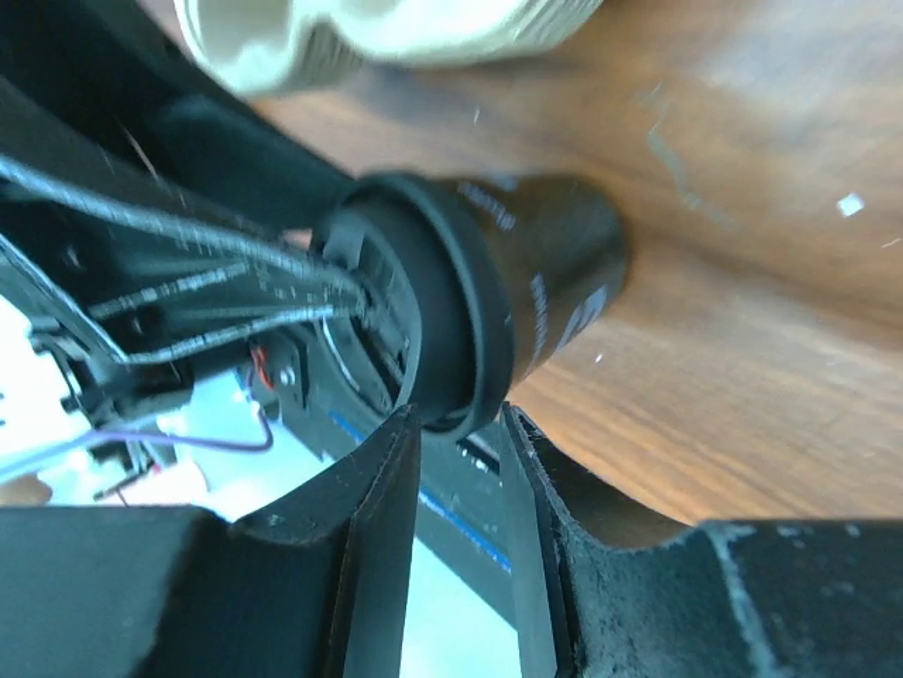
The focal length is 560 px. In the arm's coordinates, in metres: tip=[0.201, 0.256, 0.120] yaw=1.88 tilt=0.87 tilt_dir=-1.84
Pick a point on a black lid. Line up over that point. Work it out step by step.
Black lid: pixel (473, 318)
Going straight down, the gripper lands at: (481, 401)
Error right in the image: about -0.002 m
Error up in the image: about 0.025 m
Image right, in the arm's axes = (cos(yaw), sin(yaw)) = (cos(1.88), sin(1.88)) = (-0.304, 0.953)
Image up, in the arm's axes = (-sin(yaw), cos(yaw)) = (-0.953, -0.304)
Move = error right * image right + error up * image up = -0.002 * (-0.304, 0.953) + 0.025 * (-0.953, -0.304) = (-0.023, -0.010) m
Target = tip + move = (0.201, 0.256) + (-0.023, -0.010) = (0.178, 0.246) m
Distance to move = sqrt((-0.023)^2 + (-0.010)^2) = 0.025 m
Lined up to begin with (within 0.02 m)? 0.025 >= 0.02, so no
